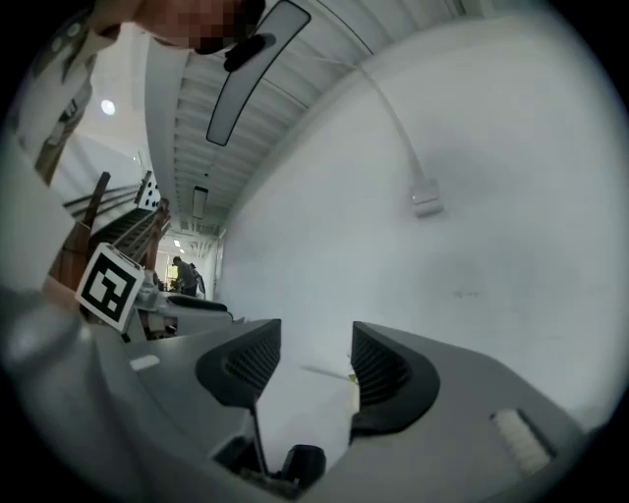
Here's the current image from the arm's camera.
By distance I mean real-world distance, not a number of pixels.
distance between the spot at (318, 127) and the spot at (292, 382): 134.2 cm
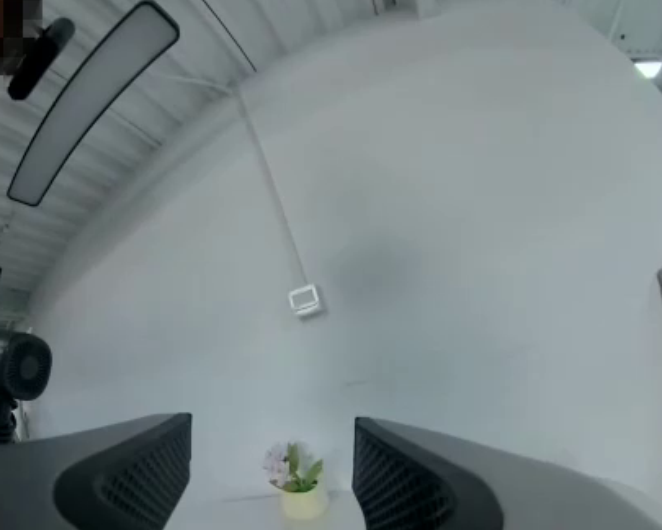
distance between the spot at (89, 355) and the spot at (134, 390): 55.8 cm
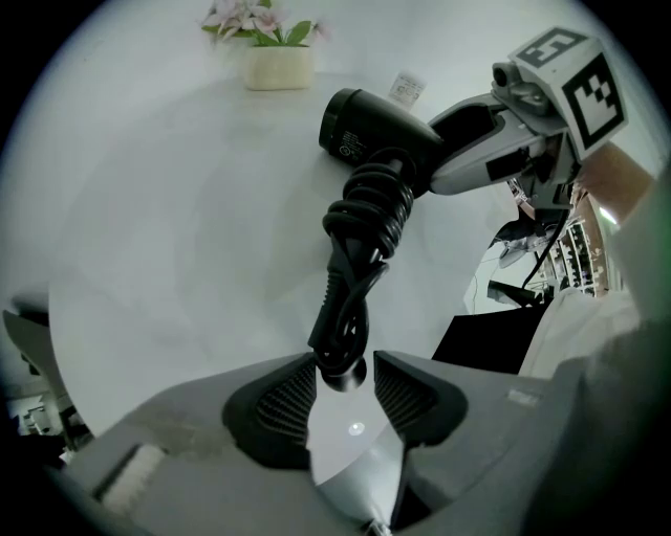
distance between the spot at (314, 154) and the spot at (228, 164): 10.0 cm
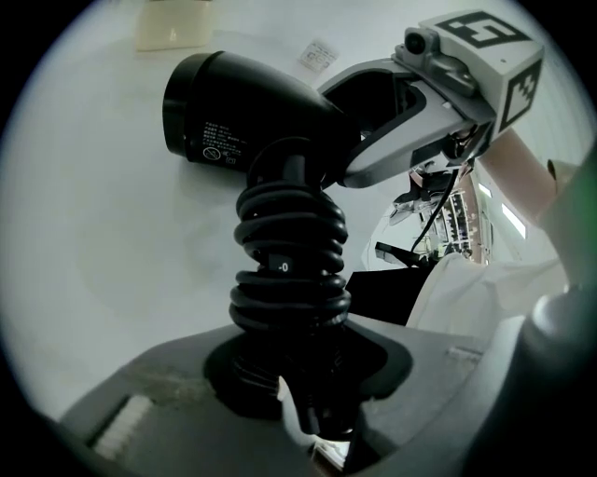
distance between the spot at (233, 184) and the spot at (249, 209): 7.0 cm
